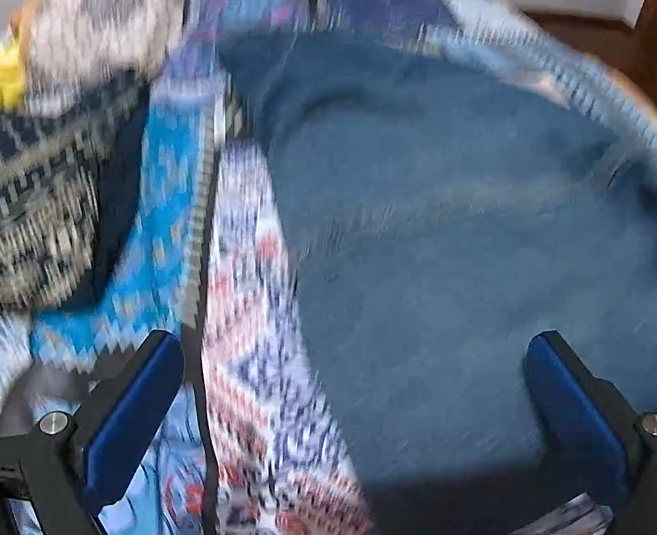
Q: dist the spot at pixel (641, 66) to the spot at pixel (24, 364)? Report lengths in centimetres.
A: Roughly 227.4 centimetres in a straight line.
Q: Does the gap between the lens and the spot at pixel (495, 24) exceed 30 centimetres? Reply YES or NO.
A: YES
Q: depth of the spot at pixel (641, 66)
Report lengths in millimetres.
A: Maybe 1384 millimetres.
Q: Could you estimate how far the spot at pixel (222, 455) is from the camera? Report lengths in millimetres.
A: About 173 millimetres.
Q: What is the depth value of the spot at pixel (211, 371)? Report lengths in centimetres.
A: 20.0 centimetres or so.
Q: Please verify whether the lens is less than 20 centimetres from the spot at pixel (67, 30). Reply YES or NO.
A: NO
